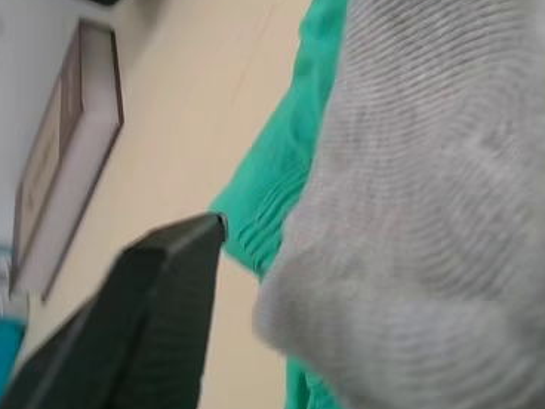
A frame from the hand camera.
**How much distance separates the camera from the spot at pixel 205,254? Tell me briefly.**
The range from the camera to the spot at pixel 205,254 is 9.3 cm.

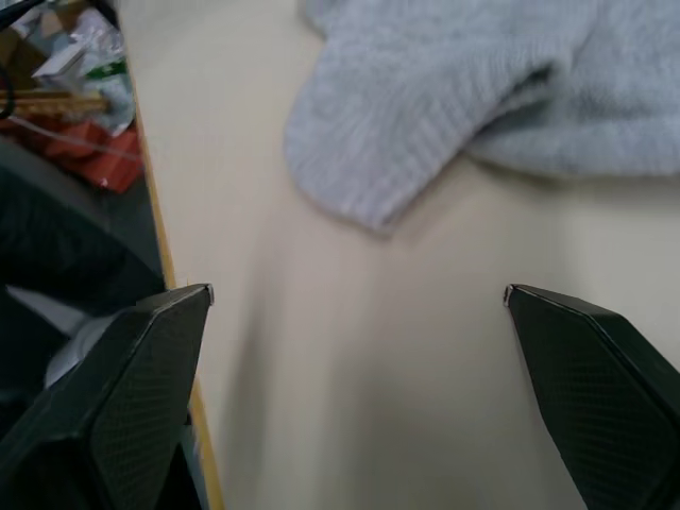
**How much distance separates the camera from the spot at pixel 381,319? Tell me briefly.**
The range from the camera to the spot at pixel 381,319 is 11.6 cm.

